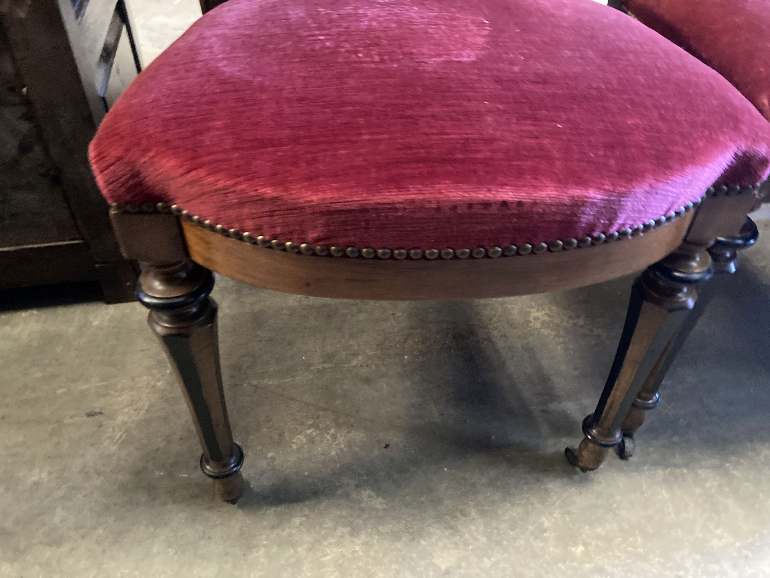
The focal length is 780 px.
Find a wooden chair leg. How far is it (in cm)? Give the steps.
Pixel: (196, 363)
Edges: (168, 266), (233, 501)
Size in the image = √((233 − 168)² + (501 − 266)²) = 244 px
Physical size ≈ 21.1 cm
Distance = focal length × physical size ÷ size in the image = 780 × 21.1 ÷ 244 = 67.5 cm
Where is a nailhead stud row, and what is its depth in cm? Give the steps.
Pixel: (434, 252)
Edges: (111, 205), (757, 187)
Size in the image = √((757 − 111)² + (205 − 187)²) = 646 px
Physical size ≈ 46.2 cm
Distance = focal length × physical size ÷ size in the image = 780 × 46.2 ÷ 646 = 55.8 cm
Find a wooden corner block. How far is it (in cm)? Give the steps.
Pixel: (149, 236)
Edges: (109, 217), (186, 251)
Size in the image = √((186 − 109)² + (251 − 217)²) = 84 px
Physical size ≈ 6.5 cm
Distance = focal length × physical size ÷ size in the image = 780 × 6.5 ÷ 84 = 60.4 cm
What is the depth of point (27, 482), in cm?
87.4
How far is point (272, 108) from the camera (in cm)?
56.7
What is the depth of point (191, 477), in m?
0.886
